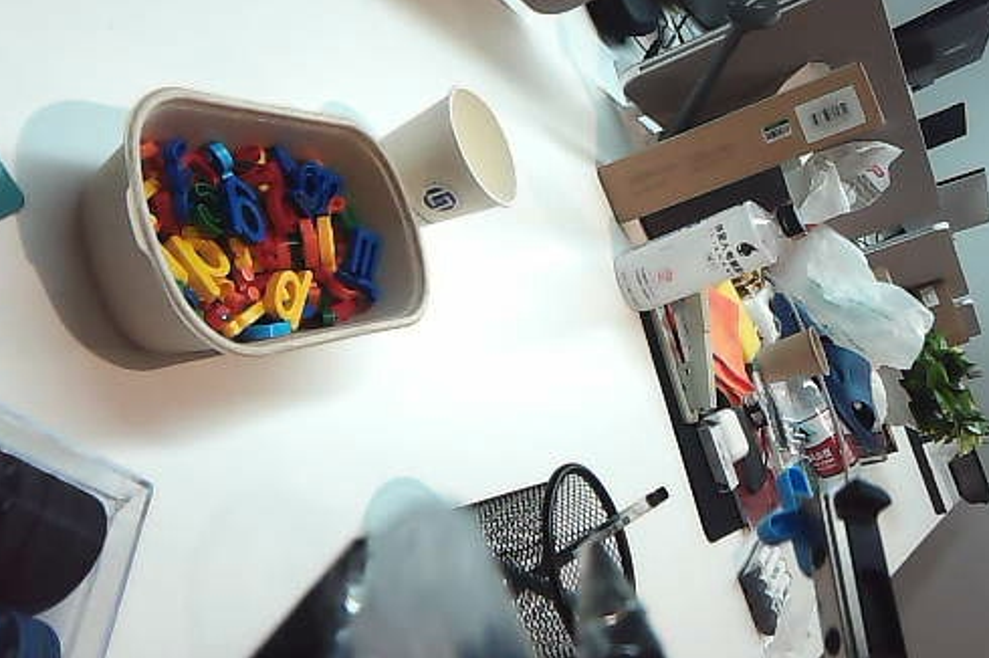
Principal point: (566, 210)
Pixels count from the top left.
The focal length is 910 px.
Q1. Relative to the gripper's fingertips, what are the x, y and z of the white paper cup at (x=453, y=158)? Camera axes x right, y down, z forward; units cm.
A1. (-5.3, -6.6, 40.5)

